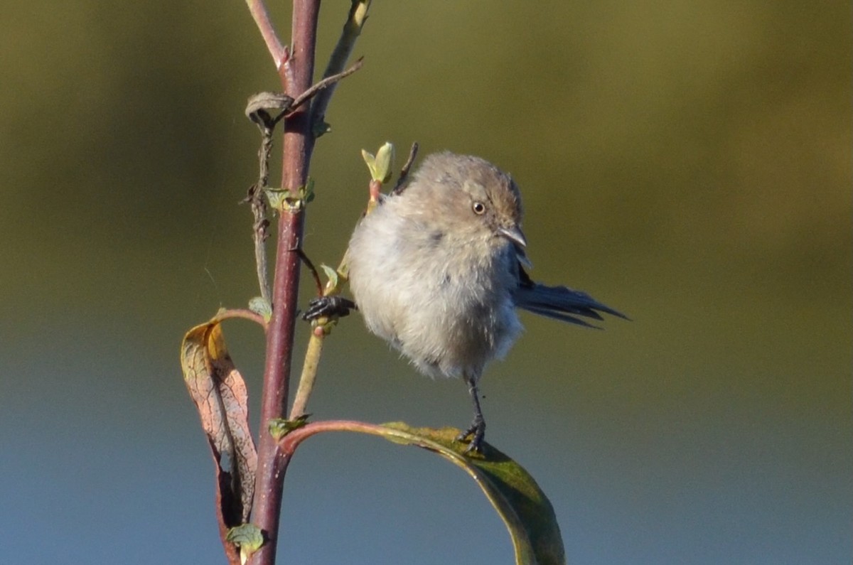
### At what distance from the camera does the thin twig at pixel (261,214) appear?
About 0.321 m.

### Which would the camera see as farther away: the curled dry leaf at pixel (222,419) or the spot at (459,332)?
I'd go with the spot at (459,332).

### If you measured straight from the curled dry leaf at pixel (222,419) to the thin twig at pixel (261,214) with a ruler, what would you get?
The distance is about 0.049 m.

